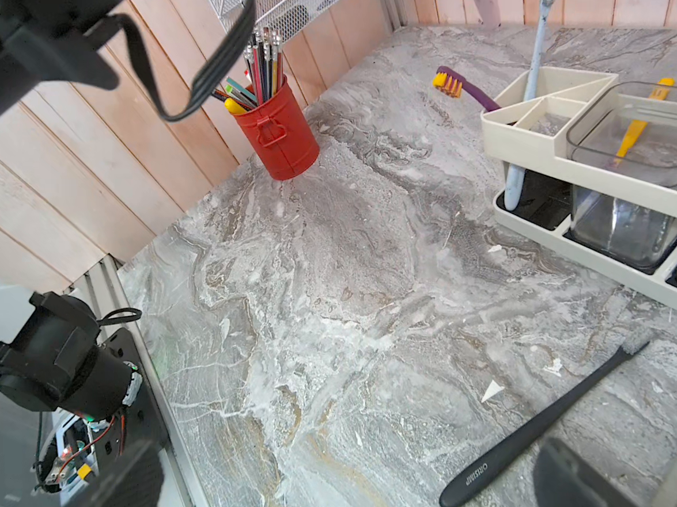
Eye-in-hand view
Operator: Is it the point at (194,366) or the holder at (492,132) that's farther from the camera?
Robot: point at (194,366)
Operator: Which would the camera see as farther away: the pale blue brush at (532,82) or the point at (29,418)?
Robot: point at (29,418)
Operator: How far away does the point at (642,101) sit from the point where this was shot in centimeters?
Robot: 26.4
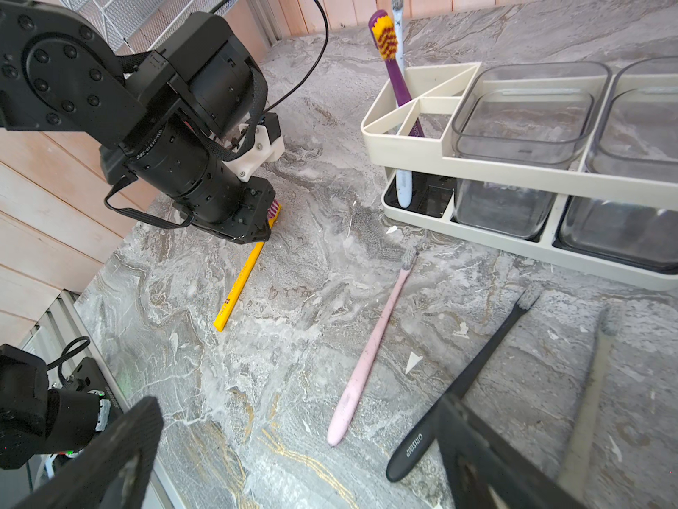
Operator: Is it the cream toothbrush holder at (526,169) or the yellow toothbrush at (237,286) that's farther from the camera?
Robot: yellow toothbrush
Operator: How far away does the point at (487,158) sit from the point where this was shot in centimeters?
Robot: 21.9
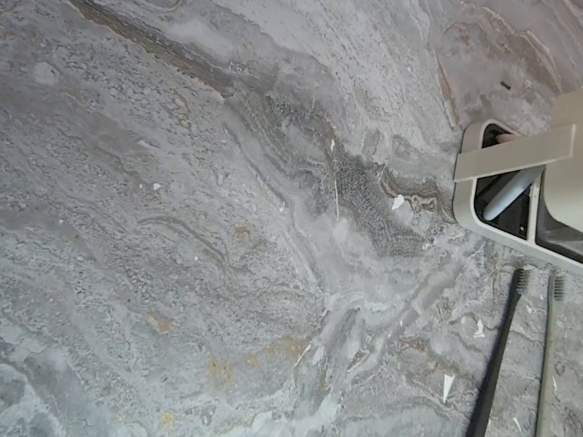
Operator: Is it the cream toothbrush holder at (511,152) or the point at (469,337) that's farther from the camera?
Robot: point at (469,337)
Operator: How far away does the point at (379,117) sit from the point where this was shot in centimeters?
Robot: 31.1
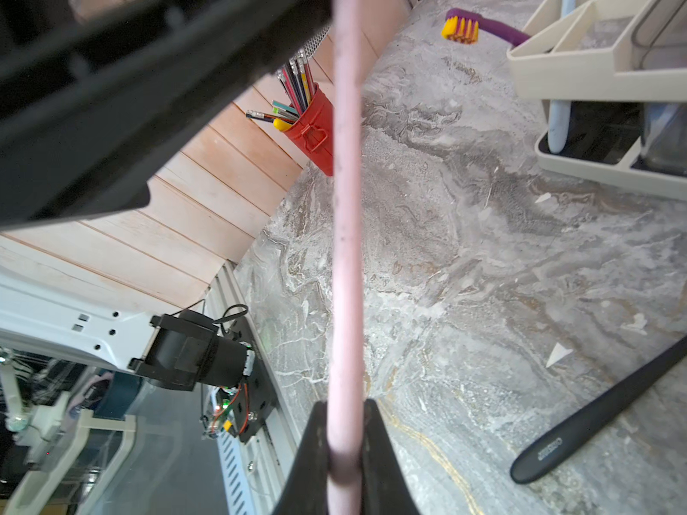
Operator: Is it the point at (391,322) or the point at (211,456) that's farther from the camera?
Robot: point at (211,456)
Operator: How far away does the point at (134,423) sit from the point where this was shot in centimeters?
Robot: 62.2
